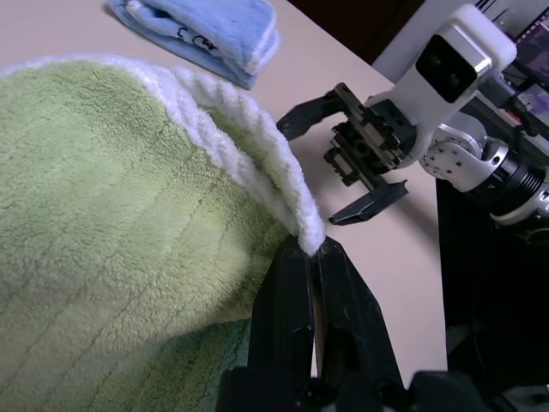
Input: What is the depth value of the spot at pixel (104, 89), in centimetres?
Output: Roughly 15.1 centimetres.
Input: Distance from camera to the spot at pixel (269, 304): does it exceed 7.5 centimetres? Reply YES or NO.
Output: YES
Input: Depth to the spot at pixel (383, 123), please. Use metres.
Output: Roughly 0.261 metres.
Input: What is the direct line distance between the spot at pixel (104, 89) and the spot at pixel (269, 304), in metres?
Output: About 0.120 metres.
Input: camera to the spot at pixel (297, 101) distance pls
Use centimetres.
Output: It's about 42.9 centimetres away.
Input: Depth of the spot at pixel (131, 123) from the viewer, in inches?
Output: Close to 6.1 inches.
